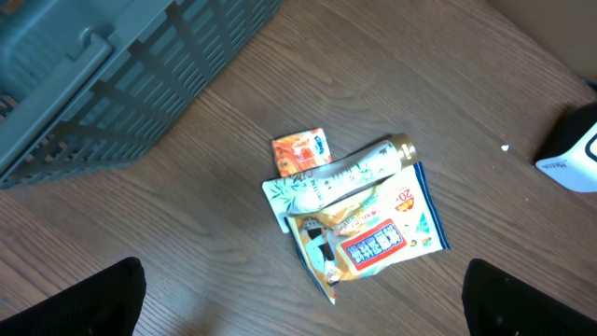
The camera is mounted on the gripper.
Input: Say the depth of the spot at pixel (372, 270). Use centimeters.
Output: about 39 cm
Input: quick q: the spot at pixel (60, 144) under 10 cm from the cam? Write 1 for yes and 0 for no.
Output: 0
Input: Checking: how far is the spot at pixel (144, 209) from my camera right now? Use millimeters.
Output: about 423 mm
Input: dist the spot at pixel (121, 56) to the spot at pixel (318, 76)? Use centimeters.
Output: about 30 cm
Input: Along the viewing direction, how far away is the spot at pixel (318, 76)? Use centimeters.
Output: about 45 cm
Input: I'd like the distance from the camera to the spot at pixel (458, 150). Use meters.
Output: about 0.47 m
